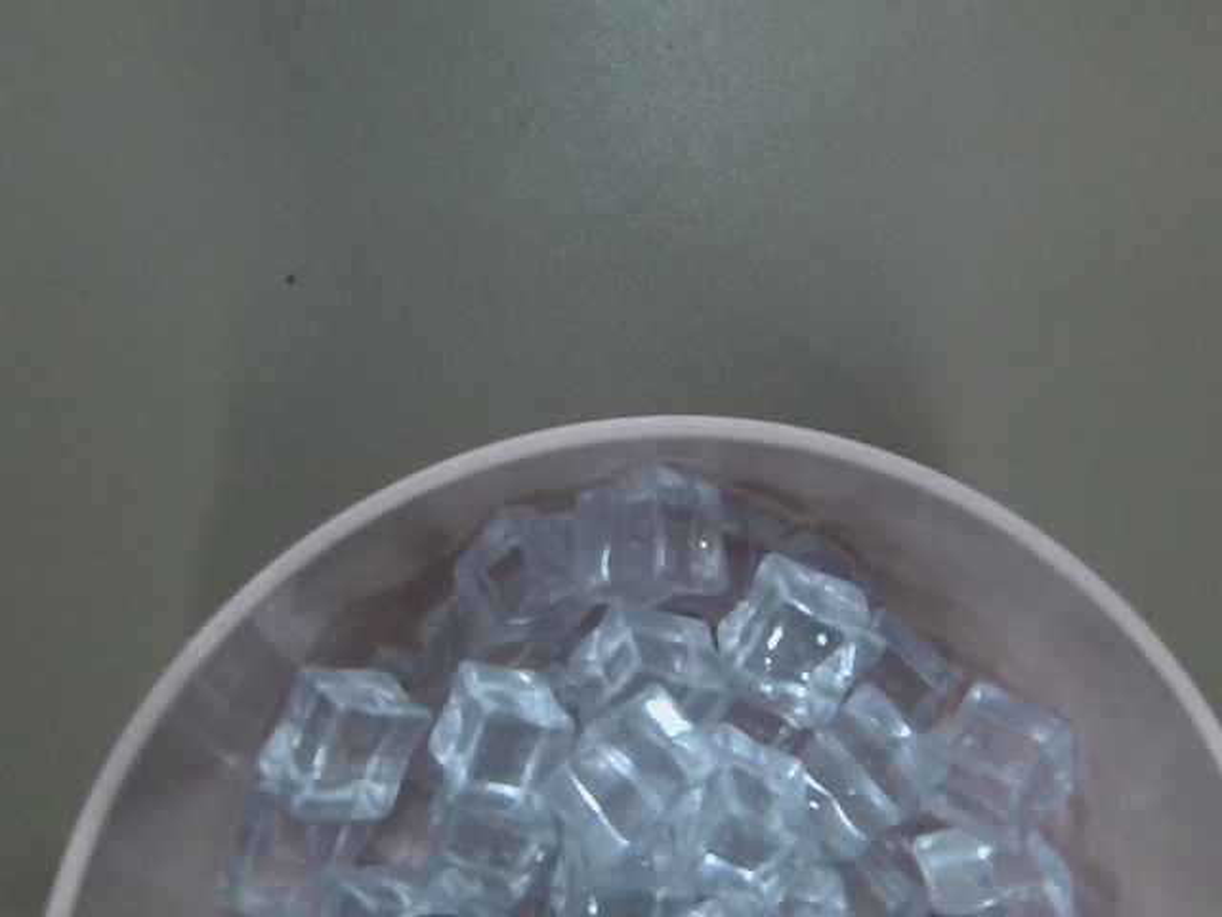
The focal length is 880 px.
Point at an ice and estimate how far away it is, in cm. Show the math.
Position in the image: (337, 755)
Endpoints: (284, 717), (403, 773)
Apparent span = sqrt((403 - 284)^2 + (773 - 717)^2) = 132 px
True span ≈ 2.7 cm
Depth = focal length * true span / apparent span = 880 * 2.7 / 132 = 18.0 cm
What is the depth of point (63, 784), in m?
0.231
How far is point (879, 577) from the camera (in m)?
0.184
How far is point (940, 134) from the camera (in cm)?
24.4
